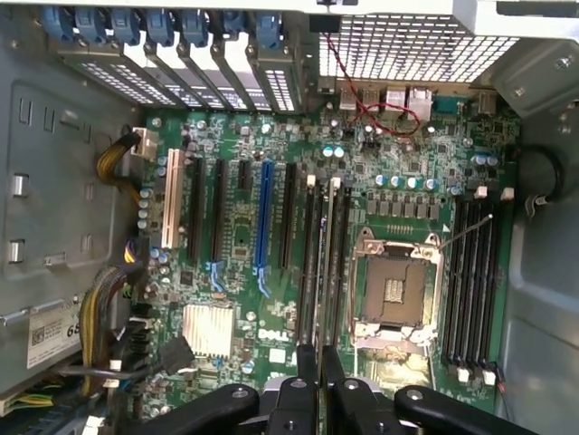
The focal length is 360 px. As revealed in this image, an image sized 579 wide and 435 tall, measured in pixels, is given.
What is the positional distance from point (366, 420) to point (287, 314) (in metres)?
0.236

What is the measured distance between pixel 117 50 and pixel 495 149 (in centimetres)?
29.0

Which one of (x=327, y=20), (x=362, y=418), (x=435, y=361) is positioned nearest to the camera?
(x=362, y=418)

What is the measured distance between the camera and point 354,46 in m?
0.219

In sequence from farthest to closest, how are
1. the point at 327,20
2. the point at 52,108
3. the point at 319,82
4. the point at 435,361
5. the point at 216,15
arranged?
1. the point at 435,361
2. the point at 319,82
3. the point at 52,108
4. the point at 216,15
5. the point at 327,20

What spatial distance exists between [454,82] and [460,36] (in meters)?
0.077

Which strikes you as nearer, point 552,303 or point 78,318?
point 552,303

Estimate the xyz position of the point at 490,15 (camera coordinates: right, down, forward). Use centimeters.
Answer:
(9.4, -9.6, 16.4)

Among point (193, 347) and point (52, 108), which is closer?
point (52, 108)

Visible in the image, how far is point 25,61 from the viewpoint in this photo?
0.657 ft

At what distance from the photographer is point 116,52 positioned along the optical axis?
210mm

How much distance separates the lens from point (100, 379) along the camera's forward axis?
25.9cm

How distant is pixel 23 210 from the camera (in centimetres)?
20.8

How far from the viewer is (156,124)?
32.0cm

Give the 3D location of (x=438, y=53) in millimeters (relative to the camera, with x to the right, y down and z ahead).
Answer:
(92, -103, 218)

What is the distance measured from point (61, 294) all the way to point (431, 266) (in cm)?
28.6

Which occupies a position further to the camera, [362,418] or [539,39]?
[539,39]

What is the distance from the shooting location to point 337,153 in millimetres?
299

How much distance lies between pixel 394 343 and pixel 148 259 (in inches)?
8.92

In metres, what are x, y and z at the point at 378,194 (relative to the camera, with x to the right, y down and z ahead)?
(0.077, -0.023, 0.304)

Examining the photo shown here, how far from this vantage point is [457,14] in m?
0.154

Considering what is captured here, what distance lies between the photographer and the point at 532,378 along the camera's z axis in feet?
0.832

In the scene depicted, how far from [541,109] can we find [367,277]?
6.76 inches
